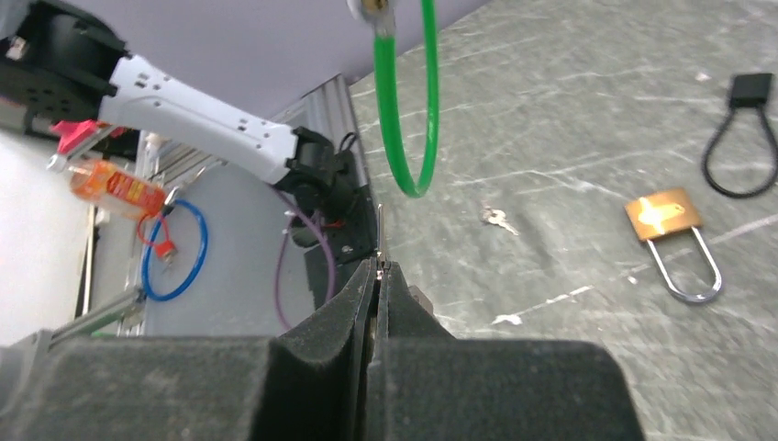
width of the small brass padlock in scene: 51 millimetres
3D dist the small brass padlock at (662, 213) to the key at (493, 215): 182 millimetres
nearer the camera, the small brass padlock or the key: The small brass padlock
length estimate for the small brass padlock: 115 millimetres
